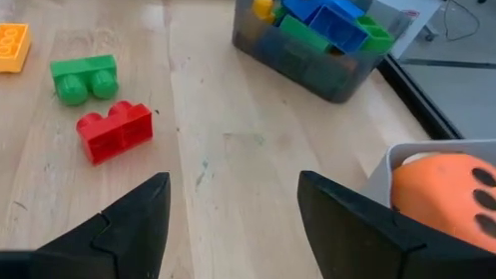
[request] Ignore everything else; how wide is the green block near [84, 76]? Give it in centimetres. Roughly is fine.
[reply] About 4 cm
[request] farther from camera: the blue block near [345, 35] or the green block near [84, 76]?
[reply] The blue block
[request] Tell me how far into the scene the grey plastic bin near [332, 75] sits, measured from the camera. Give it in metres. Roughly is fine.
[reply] About 0.38 m
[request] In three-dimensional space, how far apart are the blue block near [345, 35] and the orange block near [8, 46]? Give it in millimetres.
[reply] About 379 mm
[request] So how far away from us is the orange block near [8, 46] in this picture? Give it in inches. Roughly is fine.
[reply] About 14 in
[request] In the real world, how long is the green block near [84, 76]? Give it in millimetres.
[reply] About 58 mm
